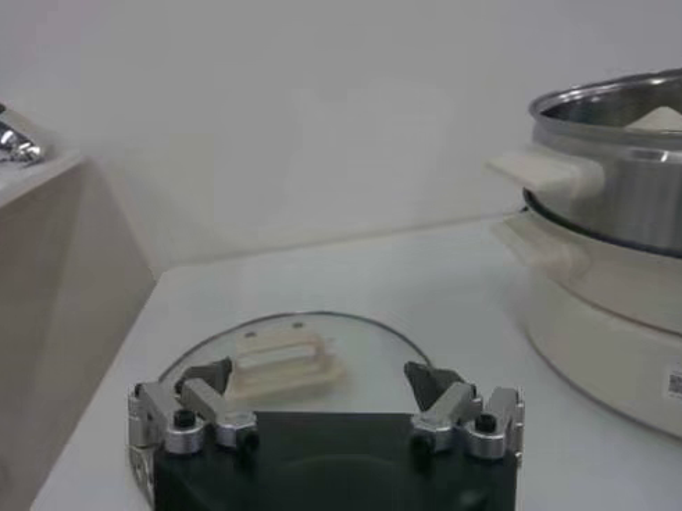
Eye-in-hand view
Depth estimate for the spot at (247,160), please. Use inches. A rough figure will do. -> 26 in
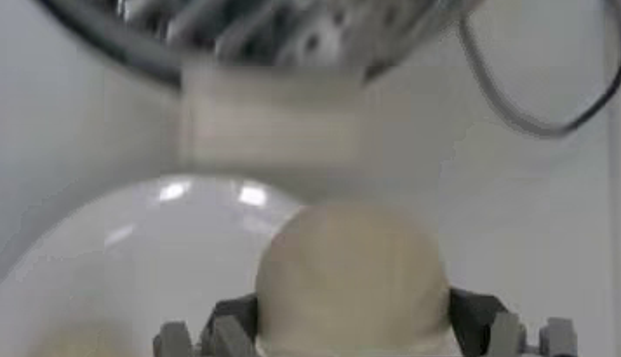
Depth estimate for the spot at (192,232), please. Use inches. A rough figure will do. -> 17 in
